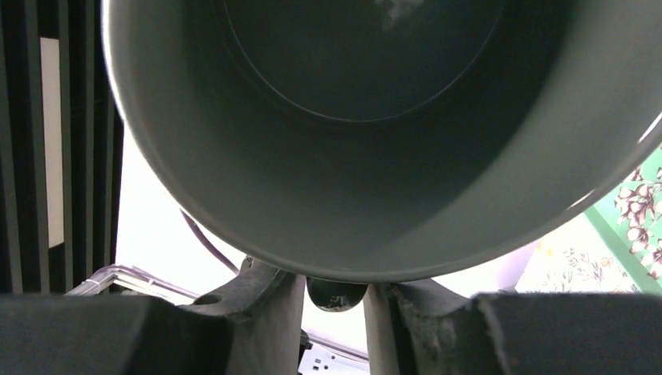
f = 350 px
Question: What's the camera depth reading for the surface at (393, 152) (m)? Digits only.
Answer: 0.111

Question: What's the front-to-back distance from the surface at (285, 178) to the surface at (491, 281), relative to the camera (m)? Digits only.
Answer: 0.637

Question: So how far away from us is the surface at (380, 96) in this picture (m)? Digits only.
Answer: 0.121

